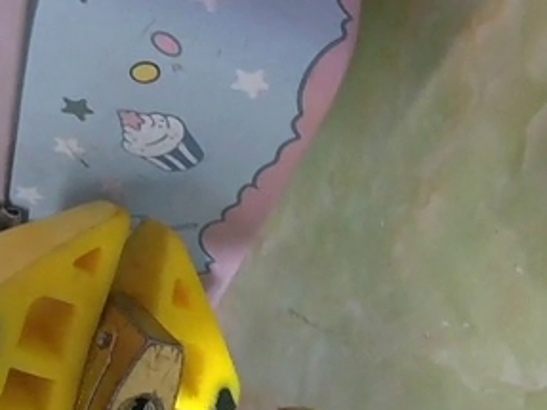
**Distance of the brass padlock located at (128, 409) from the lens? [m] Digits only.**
0.132

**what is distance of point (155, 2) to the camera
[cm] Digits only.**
13.7

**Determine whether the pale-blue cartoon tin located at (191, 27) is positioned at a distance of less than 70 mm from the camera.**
No

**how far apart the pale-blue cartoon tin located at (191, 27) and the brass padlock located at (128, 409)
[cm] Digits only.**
7.0

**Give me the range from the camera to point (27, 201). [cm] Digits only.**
17.7

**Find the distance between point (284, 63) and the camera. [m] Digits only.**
0.143

